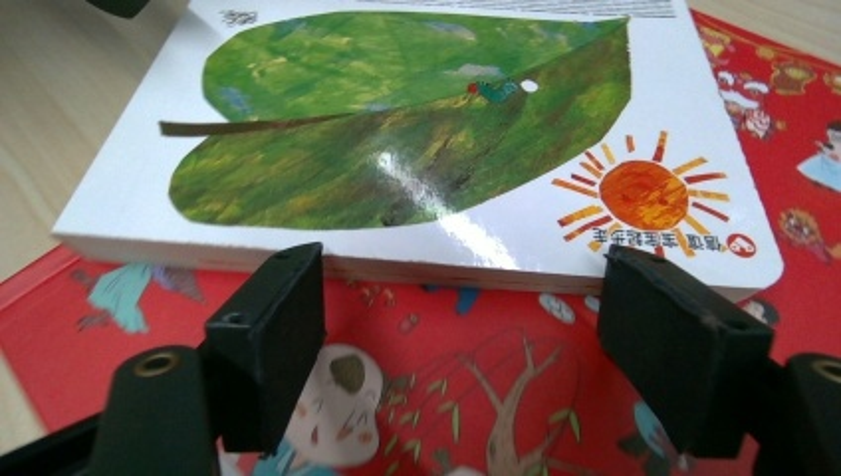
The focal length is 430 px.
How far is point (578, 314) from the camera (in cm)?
10.8
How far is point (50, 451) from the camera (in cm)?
5.5
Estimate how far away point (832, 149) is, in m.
0.132
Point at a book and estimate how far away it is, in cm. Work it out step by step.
Location: (469, 139)
Opposite edges: (115, 127), (740, 151)
Apparent size = sqrt((740 - 115)^2 + (151 - 127)^2) = 625 px
True size ≈ 15.2 cm
Depth = focal length * true size / apparent size = 430 * 15.2 / 625 = 10.5 cm
